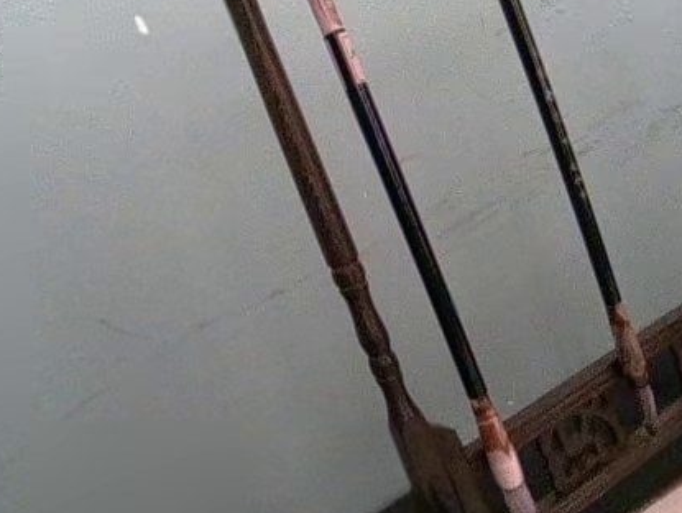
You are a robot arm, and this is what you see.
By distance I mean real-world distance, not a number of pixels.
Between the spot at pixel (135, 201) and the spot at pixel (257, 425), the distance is 6.2 inches.
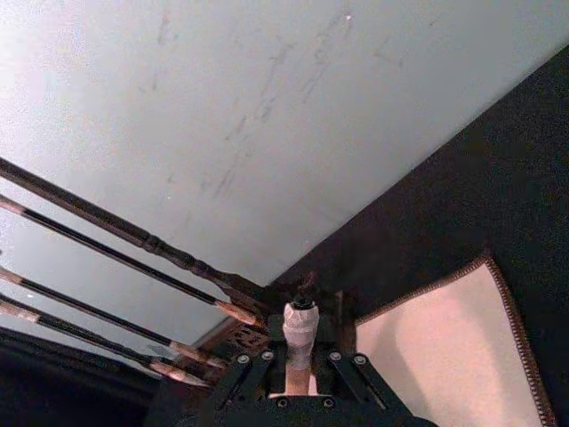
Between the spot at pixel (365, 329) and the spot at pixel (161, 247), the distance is 7.6 inches.
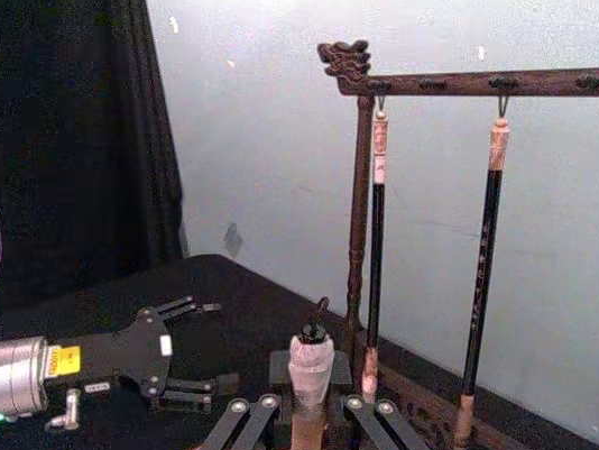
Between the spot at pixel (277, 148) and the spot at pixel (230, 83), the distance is 6.0 inches.
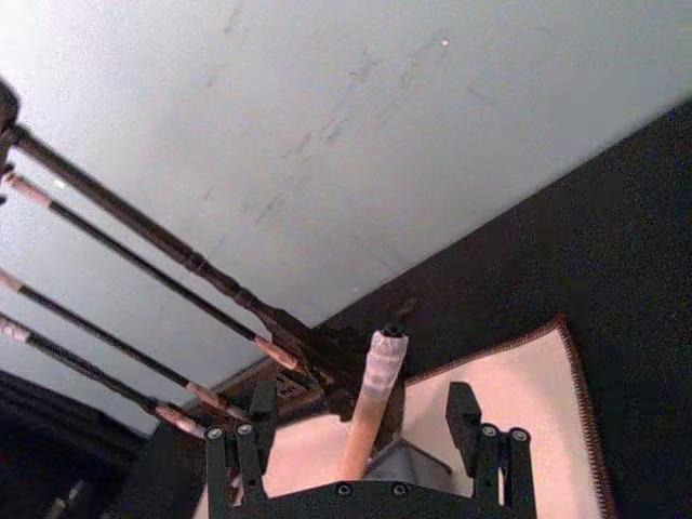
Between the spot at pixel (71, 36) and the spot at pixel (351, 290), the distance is 15.0 inches.
